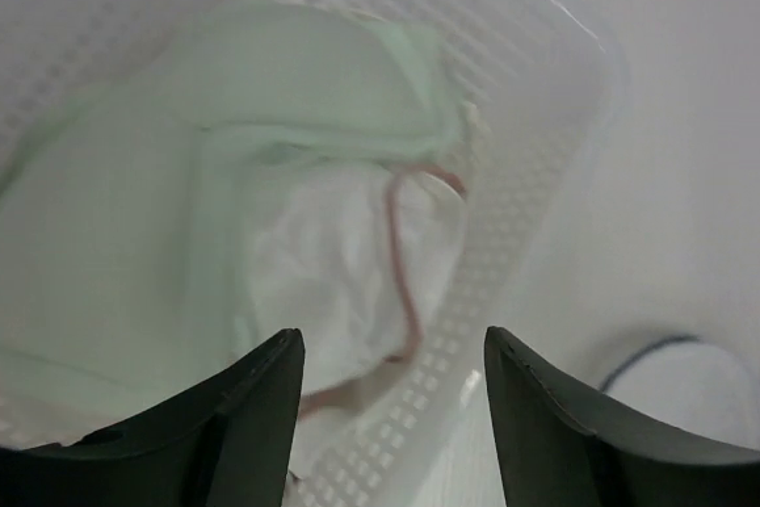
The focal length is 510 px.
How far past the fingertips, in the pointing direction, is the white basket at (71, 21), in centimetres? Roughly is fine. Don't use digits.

sixteen centimetres

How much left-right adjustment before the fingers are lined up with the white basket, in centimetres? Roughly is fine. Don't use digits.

left: fifteen centimetres

